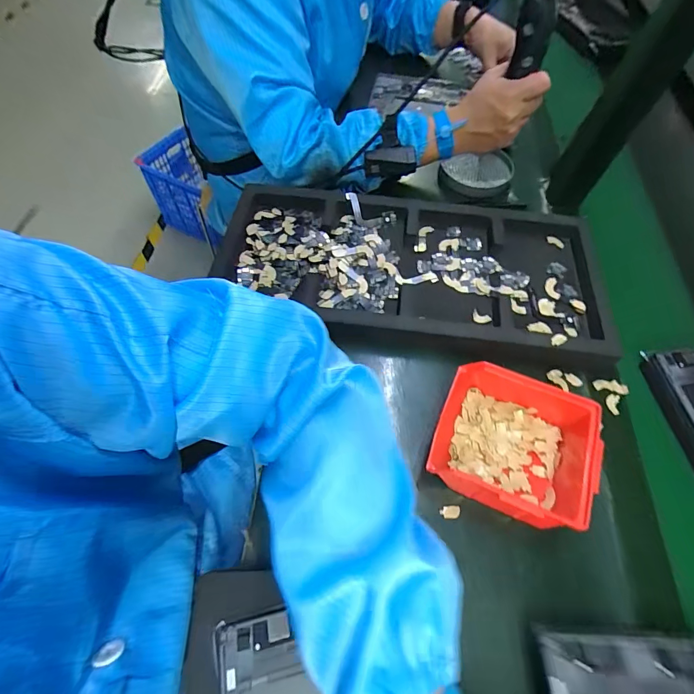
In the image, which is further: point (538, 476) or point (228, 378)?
point (538, 476)

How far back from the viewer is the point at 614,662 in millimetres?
293

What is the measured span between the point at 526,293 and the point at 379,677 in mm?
438

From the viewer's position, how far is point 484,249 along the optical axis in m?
0.523

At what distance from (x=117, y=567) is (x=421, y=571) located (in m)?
0.220

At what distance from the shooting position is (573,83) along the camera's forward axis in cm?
91.9

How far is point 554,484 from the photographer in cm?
38.9

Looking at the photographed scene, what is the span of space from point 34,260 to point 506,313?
439 millimetres

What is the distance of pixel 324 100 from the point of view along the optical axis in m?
0.640

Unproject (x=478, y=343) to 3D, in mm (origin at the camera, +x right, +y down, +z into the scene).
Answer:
(151, -4, 441)

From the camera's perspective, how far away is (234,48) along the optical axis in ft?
1.697

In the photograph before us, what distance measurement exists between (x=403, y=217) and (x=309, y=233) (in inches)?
5.40

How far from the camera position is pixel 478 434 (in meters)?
0.402

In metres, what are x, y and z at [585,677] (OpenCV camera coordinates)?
(0.178, 0.246, 0.286)

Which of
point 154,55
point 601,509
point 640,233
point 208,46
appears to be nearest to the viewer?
point 601,509

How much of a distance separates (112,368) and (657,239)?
804mm

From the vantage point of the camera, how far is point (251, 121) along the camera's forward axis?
0.528m

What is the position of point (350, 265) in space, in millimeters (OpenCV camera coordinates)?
(4, -108, 508)

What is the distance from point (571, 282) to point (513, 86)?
25.9cm

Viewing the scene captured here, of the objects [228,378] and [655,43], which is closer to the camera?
[228,378]

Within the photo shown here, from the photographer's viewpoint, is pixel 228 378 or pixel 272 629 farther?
pixel 272 629

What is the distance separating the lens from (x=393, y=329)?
438 millimetres

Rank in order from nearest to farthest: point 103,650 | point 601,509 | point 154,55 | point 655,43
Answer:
point 103,650, point 601,509, point 655,43, point 154,55
